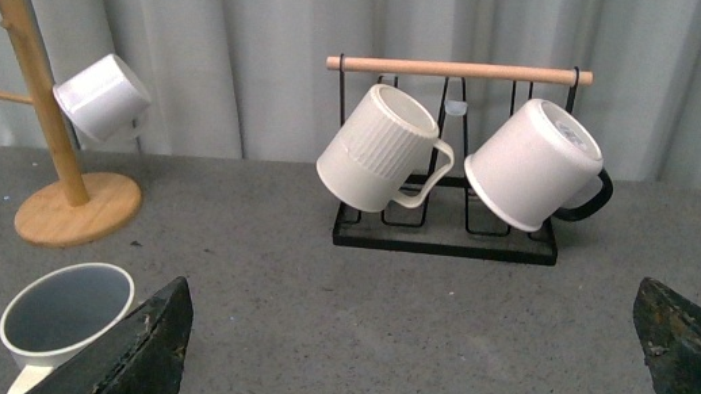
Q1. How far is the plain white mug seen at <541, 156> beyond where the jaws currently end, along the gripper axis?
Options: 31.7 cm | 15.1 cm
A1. 31.7 cm

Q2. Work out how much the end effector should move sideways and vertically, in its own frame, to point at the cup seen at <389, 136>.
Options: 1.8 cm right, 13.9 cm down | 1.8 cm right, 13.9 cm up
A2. 1.8 cm right, 13.9 cm down

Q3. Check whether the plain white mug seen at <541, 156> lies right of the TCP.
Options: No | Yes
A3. Yes

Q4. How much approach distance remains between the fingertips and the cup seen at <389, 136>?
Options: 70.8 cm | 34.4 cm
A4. 34.4 cm

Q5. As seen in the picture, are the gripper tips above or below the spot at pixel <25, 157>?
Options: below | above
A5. below

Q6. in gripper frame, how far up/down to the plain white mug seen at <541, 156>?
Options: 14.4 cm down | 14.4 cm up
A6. 14.4 cm down

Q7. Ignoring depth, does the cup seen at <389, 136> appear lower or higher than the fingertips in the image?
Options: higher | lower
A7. higher

